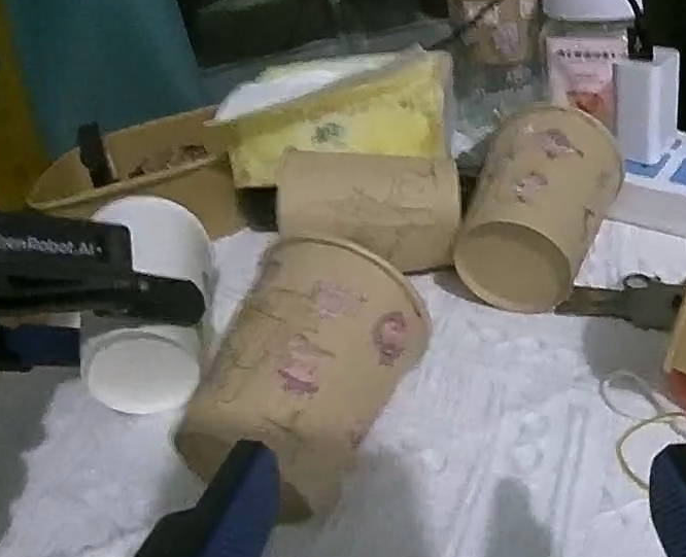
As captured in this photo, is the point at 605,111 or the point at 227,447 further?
the point at 605,111

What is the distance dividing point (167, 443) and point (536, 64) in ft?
1.090

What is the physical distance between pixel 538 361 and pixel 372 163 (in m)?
0.122

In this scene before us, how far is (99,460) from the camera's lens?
0.258m

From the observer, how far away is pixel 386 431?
0.785ft

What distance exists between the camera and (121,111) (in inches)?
17.69

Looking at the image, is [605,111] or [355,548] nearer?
[355,548]

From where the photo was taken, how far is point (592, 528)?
18.2 cm

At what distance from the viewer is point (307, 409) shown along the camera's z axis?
7.55 inches

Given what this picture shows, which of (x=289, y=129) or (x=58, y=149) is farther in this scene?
(x=58, y=149)

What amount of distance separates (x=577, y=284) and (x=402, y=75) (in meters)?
0.144

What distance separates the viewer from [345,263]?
0.221 metres

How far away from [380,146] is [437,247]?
0.065 meters

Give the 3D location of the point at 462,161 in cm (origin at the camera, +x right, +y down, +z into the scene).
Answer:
(6.0, -6.0, 31.5)

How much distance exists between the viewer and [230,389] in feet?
0.636

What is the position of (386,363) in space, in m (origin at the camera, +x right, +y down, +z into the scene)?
(0.015, 0.029, 0.216)

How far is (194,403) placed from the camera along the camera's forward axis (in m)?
0.199
